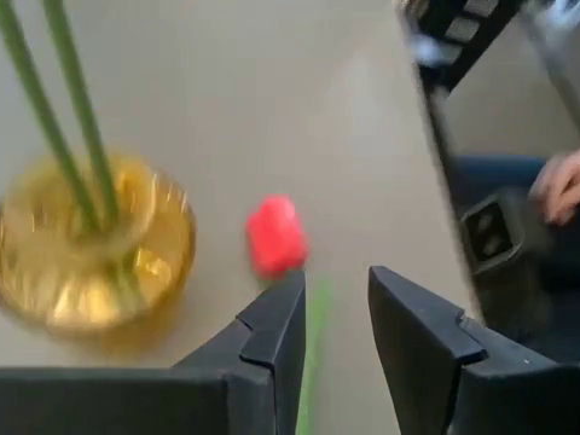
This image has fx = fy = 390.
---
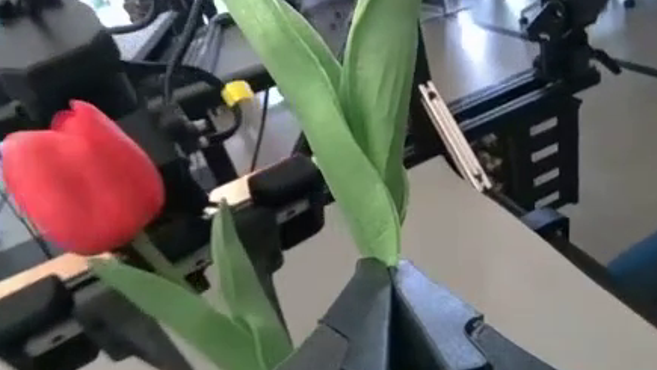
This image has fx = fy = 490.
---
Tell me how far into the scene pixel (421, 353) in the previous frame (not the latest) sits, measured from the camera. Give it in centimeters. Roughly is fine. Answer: Somewhere near 7 cm.
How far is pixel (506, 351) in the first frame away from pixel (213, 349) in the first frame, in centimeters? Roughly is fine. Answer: The distance is about 5 cm.
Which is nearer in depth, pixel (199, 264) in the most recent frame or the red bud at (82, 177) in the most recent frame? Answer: The red bud at (82, 177) in the most recent frame is nearer the lens.
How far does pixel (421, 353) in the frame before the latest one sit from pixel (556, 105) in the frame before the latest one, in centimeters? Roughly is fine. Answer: About 250 cm apart.
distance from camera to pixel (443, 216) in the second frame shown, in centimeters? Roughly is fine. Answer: Looks like 54 cm.
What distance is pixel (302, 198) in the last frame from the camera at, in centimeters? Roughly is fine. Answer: Its depth is about 30 cm.
